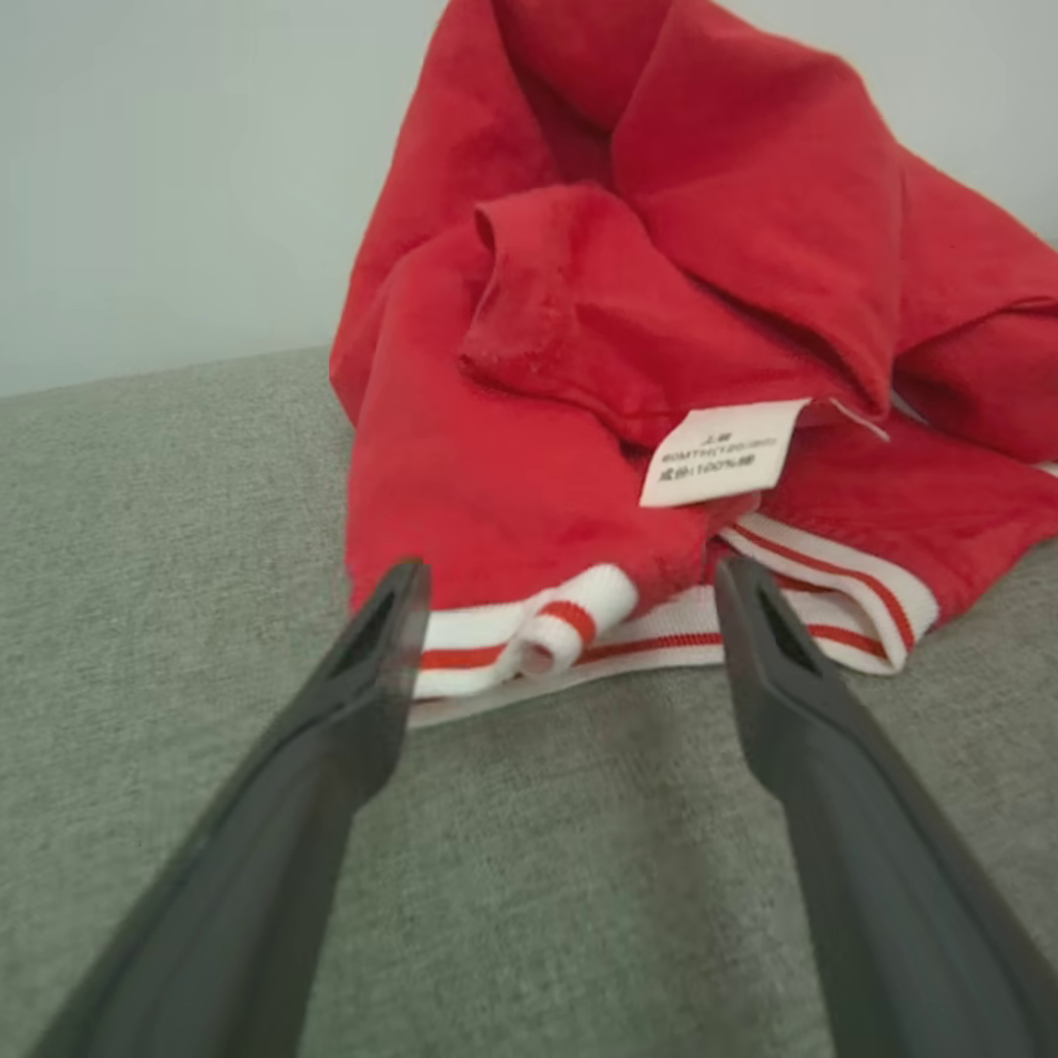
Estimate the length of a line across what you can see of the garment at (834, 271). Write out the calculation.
True size ≈ 11.9 cm
Edge pixels: (820, 52), (862, 670)
Size in the image = √((862 - 820)² + (670 - 52)²) = 619 px
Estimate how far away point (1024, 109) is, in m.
0.479
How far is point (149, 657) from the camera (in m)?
0.134
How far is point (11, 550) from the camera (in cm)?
15.9
